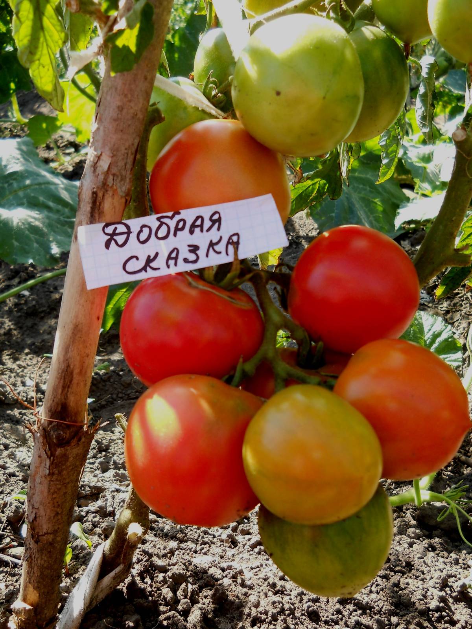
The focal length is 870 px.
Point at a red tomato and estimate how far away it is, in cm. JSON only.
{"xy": [191, 449], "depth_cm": 38.5}
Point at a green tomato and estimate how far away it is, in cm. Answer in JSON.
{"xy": [298, 85], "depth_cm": 40.5}
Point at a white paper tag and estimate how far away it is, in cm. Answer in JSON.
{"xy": [179, 241], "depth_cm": 43.0}
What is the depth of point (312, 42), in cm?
40.4
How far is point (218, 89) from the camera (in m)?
0.501
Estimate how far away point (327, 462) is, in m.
0.358
